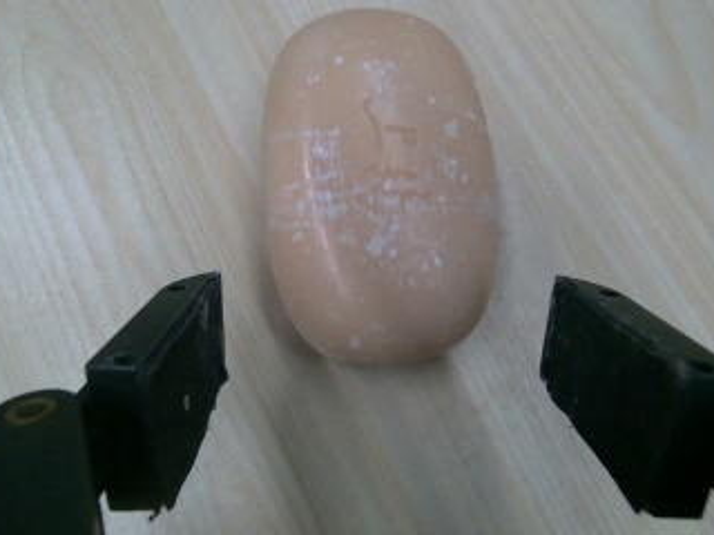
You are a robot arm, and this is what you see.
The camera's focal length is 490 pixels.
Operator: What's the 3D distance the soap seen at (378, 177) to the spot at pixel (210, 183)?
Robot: It's about 2.0 in.
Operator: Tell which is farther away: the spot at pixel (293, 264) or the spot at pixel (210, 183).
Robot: The spot at pixel (210, 183) sits farther back.
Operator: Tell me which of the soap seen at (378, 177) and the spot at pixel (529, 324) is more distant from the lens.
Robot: The spot at pixel (529, 324), it's more distant.
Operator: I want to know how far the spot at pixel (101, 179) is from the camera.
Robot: It's roughly 5.1 in from the lens.
